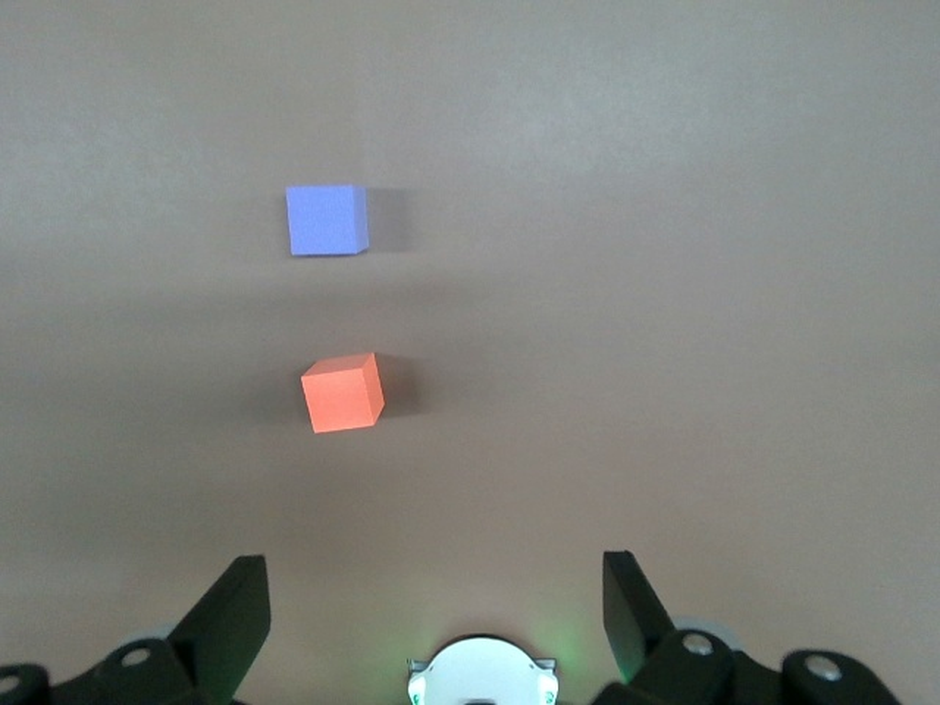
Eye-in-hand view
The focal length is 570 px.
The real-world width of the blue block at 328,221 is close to 72 mm.
